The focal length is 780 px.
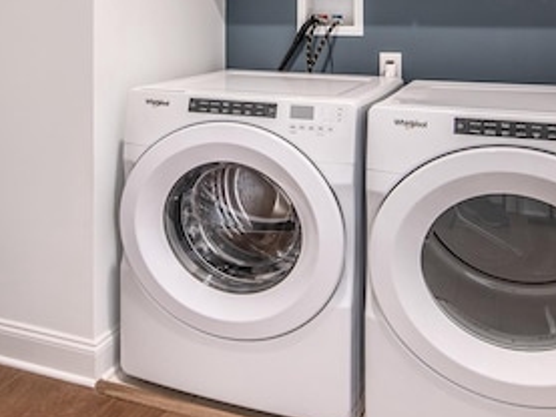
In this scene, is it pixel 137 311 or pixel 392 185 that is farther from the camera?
pixel 137 311

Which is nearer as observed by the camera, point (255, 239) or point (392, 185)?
point (392, 185)

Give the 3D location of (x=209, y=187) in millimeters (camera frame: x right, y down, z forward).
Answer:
(-197, -61, 2218)

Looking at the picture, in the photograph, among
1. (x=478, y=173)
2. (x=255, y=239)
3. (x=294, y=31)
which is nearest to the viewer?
(x=478, y=173)

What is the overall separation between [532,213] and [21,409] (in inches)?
55.4

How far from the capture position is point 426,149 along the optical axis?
1834mm

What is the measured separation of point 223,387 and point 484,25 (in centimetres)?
145

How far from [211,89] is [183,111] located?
12cm

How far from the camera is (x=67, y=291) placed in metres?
2.27

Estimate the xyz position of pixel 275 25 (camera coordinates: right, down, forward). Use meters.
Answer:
(-0.01, -0.68, 2.85)

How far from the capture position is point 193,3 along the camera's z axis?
2.66 m

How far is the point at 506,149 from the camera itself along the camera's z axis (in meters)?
1.75

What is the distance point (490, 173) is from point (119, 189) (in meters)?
1.09

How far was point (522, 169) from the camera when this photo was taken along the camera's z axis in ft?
5.72

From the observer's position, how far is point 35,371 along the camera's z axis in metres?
2.32

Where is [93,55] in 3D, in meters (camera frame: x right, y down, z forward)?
(-0.51, -0.43, 2.11)

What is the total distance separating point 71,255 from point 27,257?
0.17m

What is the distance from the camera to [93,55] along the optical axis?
6.93 feet

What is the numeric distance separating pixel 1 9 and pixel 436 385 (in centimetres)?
158

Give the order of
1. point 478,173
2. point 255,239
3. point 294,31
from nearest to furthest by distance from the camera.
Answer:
1. point 478,173
2. point 255,239
3. point 294,31

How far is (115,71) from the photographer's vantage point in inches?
87.3

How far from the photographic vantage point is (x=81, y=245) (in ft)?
7.30

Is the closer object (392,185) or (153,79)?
(392,185)
